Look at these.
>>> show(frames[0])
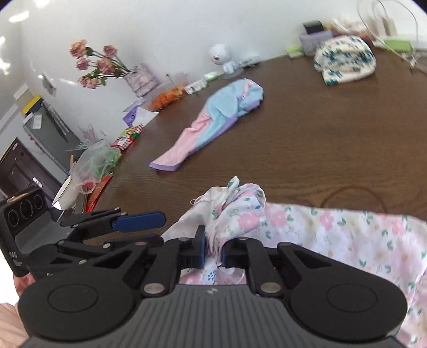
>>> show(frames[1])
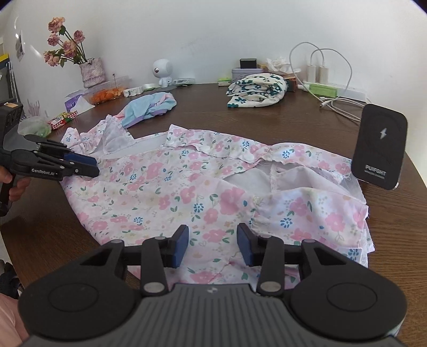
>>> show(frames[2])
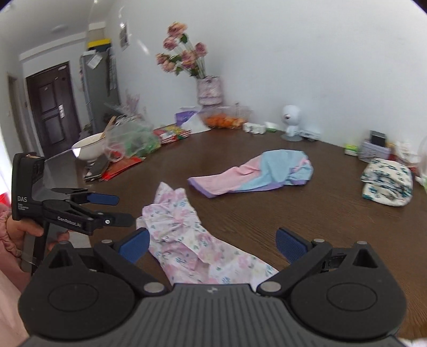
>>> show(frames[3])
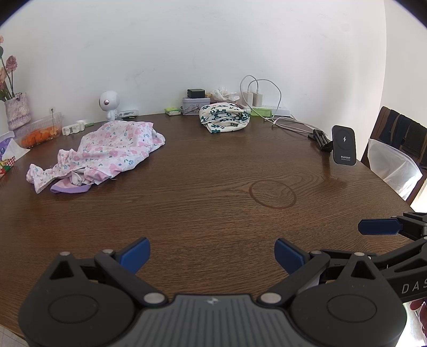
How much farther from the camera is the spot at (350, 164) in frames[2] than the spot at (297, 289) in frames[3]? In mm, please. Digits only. 440
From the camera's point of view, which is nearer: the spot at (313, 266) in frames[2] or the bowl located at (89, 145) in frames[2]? spot at (313, 266) in frames[2]
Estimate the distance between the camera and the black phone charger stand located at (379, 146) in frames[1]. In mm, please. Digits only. 156
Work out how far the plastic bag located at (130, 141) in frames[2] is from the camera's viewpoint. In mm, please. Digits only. 676
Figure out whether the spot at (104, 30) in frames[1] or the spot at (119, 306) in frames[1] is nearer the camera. spot at (119, 306) in frames[1]
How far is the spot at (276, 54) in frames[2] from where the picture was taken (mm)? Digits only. 681
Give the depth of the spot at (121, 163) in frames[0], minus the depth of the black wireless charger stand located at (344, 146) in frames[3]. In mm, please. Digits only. 281
